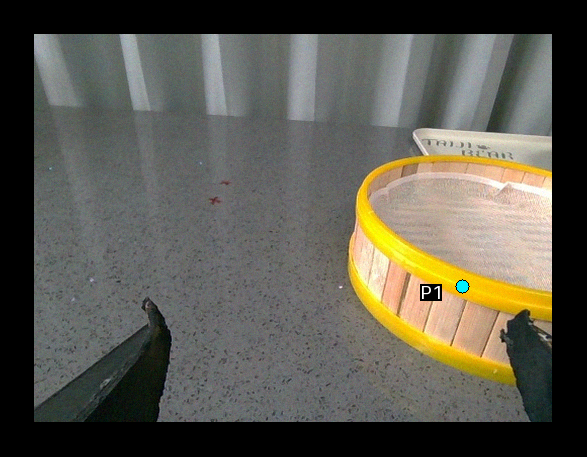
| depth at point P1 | 22.5 centimetres |
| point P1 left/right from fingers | Right by 8.3 centimetres |
